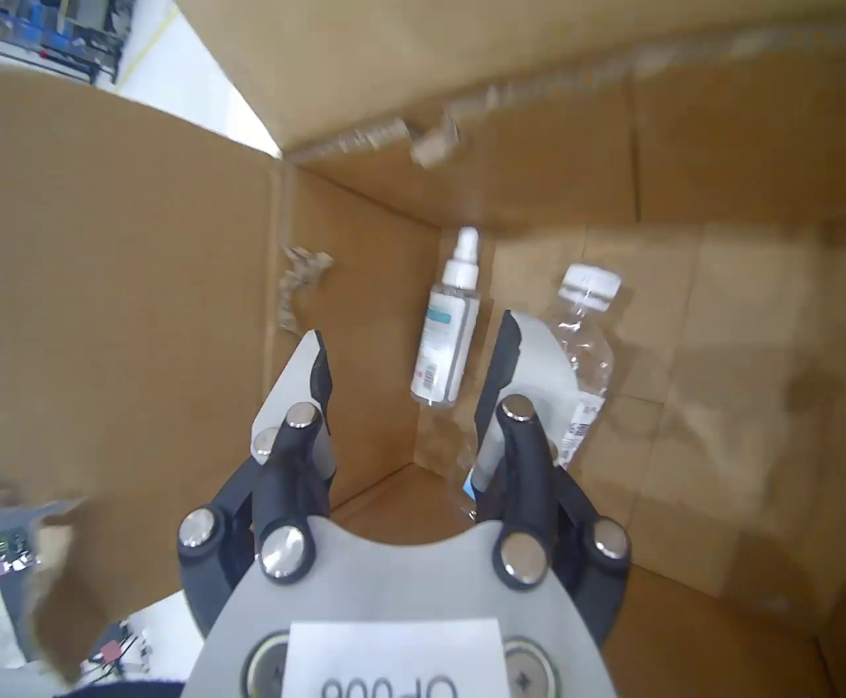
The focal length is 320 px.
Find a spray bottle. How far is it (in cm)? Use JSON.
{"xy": [447, 331], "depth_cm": 24.6}
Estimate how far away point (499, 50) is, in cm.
8.2
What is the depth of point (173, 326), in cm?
13.6
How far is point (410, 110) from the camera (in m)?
0.11
